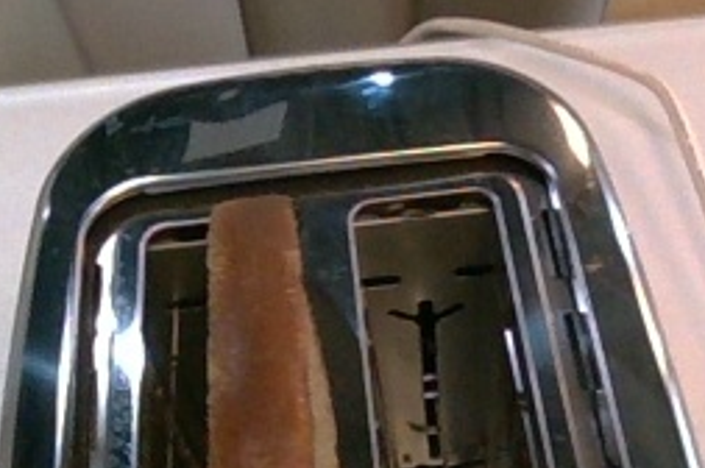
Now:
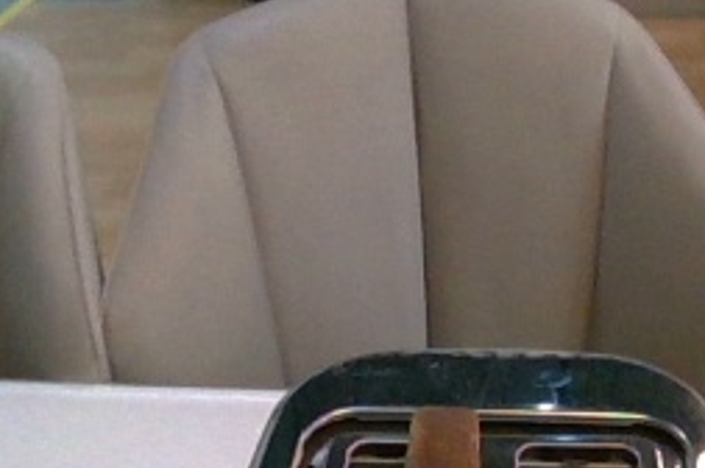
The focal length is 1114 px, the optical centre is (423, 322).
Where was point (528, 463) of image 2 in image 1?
[364, 223]
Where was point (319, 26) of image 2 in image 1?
out of view
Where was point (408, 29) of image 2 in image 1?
out of view
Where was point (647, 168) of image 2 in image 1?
out of view
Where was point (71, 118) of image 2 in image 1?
out of view
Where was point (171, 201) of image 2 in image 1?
out of view
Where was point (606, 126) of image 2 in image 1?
out of view
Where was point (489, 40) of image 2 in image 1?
out of view
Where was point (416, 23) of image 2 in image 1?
out of view
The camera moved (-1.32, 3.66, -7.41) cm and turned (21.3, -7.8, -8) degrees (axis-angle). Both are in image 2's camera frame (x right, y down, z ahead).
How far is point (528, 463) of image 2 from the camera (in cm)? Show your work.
Match in image 1: (364, 223)
Lens distortion: small
With the camera's turn undone = (364, 223) rotated by (-21.3, 7.8, 8) degrees = (503, 649)
Shift in y = 649 - 463 = 186 px
Pixels from centre = 649 - 322 = 327 px
Depth = (focal length * move down - pixels from centre * move ahead) / shift = (1114 * 3.66 - 327 * (-7.41)) / 186 = (4077.24 - (-2423.07)) / 186 = 6500.31 / 186 = 34.9 cm
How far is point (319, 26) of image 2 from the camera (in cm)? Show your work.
Match in image 1: out of view, so can't triangulate
Estimated depth ~ 82.9 cm
